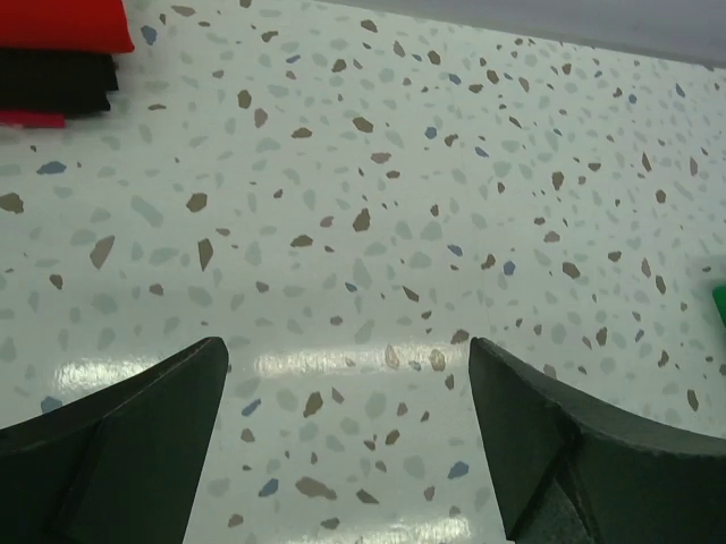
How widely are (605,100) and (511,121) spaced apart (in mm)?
149

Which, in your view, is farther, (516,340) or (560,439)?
(516,340)

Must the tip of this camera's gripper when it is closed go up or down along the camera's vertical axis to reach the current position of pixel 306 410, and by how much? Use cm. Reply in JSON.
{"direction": "down", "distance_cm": 7.9}

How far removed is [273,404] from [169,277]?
0.414 ft

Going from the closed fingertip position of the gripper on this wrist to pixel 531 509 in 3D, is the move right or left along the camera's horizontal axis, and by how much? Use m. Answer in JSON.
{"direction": "right", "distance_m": 0.043}

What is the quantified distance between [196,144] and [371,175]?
0.510 ft

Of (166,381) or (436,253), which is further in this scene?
(436,253)

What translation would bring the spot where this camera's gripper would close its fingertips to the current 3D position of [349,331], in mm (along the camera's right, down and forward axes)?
(-9, 21, 215)

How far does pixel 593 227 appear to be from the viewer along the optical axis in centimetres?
46.7

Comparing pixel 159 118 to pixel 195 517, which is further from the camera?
pixel 159 118

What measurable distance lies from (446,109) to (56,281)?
0.384 m

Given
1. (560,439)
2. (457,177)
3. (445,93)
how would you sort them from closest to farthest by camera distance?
(560,439), (457,177), (445,93)

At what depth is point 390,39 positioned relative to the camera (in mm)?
472

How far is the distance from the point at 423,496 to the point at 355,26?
17.93 inches

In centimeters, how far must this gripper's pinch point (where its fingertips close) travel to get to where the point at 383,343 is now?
22.3

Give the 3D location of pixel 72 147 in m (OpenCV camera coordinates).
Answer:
(-0.238, -0.102, 0.348)

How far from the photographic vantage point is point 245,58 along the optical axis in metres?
0.416

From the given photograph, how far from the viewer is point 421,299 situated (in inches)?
15.33

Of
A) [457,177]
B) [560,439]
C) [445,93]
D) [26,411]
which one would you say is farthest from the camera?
[445,93]

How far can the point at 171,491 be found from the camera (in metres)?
0.105

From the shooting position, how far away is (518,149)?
47.2 cm

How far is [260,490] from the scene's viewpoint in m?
0.312

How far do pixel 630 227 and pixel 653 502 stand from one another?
0.501 metres

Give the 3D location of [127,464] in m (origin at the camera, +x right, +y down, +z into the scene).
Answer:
(-0.048, 0.037, 0.086)

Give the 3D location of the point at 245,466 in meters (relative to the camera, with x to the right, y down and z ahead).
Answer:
(-0.089, 0.136, 0.314)

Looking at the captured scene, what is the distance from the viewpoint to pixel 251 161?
386mm

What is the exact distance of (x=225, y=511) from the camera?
302 mm
